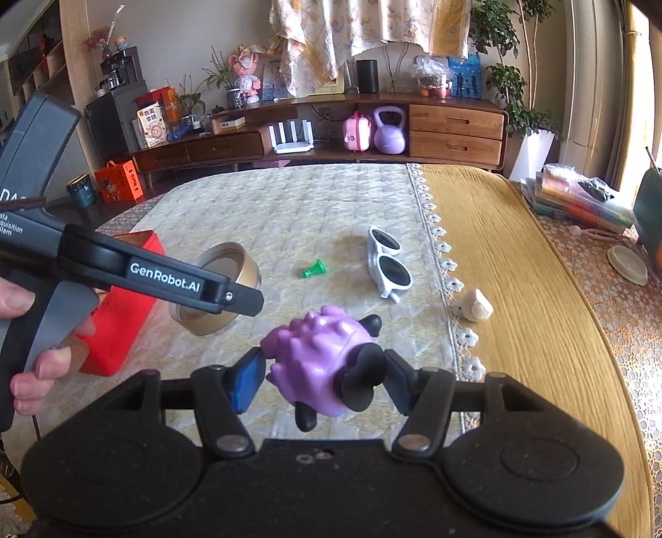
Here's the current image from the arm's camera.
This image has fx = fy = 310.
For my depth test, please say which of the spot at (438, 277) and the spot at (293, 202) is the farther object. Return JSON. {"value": "spot at (293, 202)"}
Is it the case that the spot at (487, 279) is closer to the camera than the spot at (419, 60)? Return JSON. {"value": true}
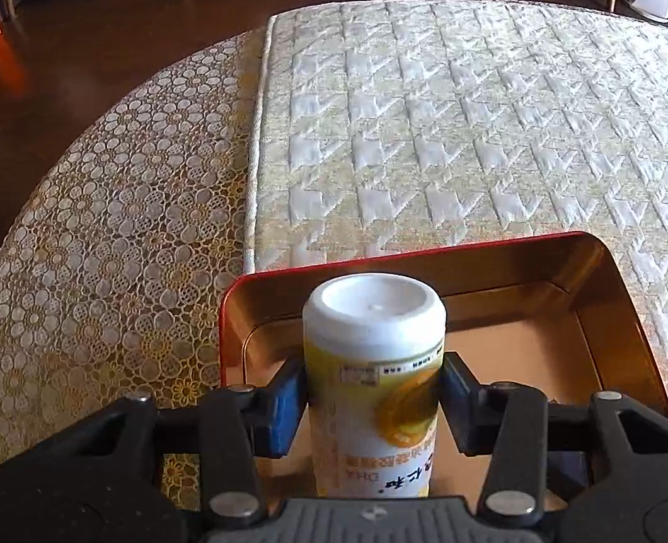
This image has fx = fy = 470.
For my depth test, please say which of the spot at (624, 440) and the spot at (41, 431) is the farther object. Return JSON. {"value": "spot at (41, 431)"}
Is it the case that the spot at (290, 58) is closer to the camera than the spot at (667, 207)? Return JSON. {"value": false}
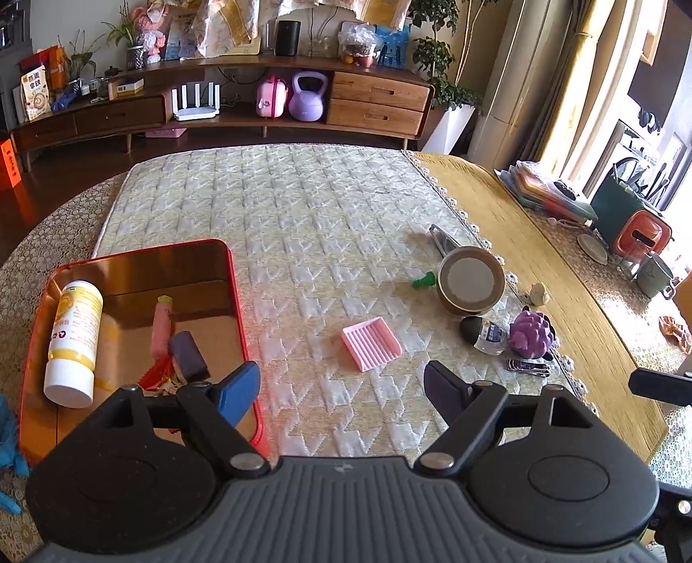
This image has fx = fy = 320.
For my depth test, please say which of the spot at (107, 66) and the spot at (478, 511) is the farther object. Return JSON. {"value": "spot at (107, 66)"}
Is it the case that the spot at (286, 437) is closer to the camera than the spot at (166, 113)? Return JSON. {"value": true}
